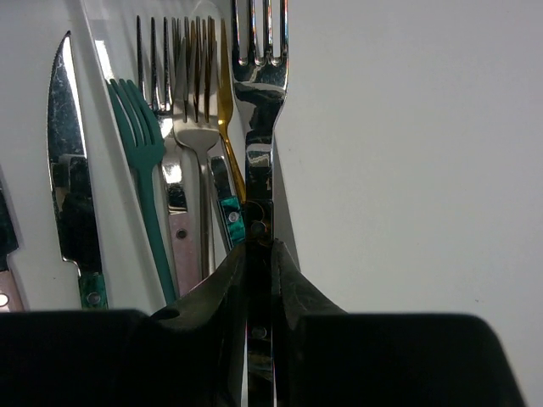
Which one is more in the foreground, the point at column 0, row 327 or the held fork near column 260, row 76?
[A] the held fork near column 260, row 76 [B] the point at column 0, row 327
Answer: B
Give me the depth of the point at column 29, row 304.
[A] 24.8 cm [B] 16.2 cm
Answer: B
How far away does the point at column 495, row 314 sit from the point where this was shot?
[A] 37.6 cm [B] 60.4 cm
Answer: A
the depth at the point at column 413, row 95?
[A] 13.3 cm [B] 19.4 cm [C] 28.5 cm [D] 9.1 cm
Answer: C
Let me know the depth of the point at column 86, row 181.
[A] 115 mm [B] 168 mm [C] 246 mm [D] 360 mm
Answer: B
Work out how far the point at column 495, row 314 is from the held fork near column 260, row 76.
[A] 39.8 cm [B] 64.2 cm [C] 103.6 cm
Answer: A
